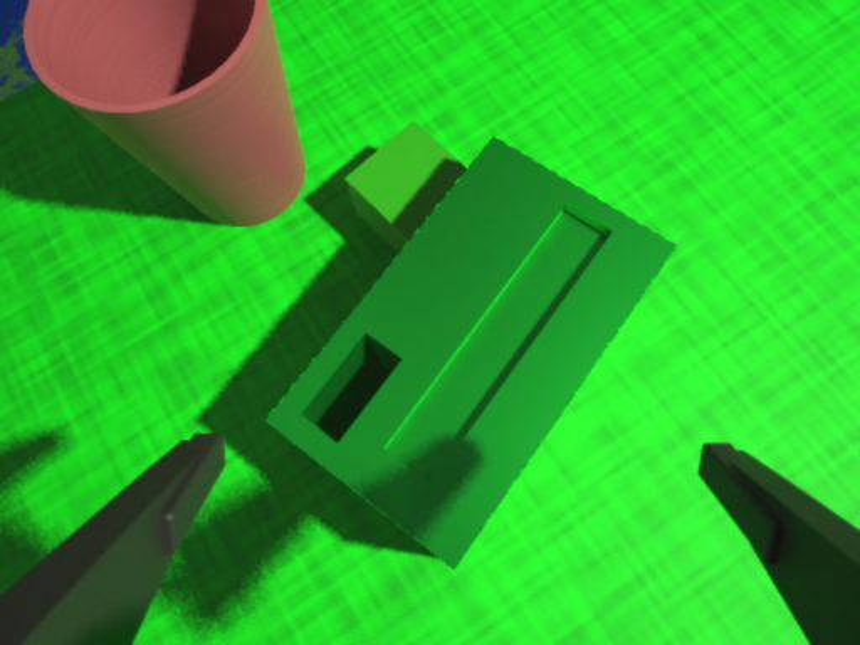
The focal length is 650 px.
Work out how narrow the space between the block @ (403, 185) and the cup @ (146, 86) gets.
0.028 m

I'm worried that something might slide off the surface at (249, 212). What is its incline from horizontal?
83°

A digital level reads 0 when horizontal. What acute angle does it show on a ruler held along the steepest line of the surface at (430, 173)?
0°

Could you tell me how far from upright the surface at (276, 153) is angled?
7°

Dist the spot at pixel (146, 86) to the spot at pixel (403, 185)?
0.120 m

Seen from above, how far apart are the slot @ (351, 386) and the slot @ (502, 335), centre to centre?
0.057 m

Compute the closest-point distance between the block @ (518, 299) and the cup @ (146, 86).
0.073 m

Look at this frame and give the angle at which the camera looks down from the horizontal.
72°

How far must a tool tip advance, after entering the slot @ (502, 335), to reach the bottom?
0.005 m

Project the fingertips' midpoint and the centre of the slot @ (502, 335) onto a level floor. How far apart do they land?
0.052 m

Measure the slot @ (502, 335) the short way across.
0.020 m

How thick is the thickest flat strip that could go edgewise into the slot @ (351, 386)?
0.017 m

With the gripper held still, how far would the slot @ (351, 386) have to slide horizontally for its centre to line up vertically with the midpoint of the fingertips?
0.051 m

